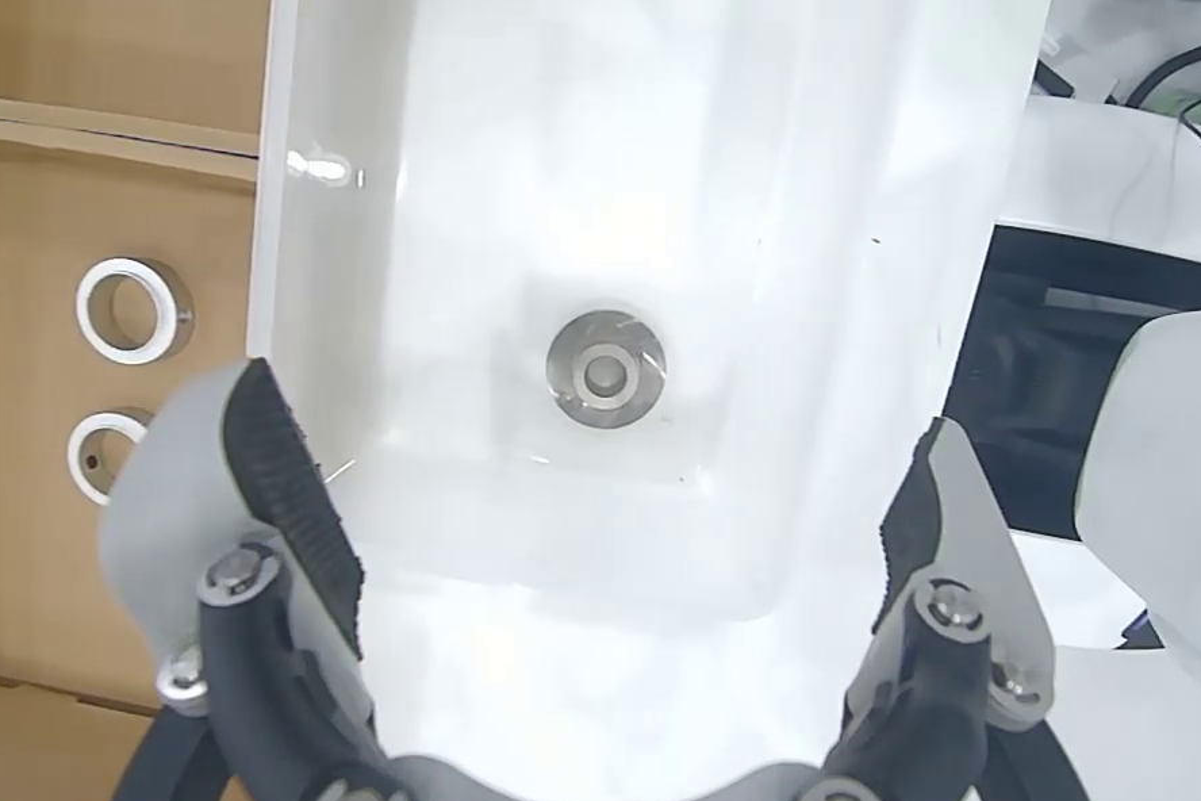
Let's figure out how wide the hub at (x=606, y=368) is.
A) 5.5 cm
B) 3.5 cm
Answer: A
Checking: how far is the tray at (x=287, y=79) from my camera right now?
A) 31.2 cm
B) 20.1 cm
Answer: B
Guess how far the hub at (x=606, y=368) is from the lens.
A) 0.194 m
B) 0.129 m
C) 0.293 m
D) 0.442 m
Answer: C
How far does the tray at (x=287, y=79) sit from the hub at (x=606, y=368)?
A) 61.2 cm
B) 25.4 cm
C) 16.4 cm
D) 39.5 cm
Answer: C
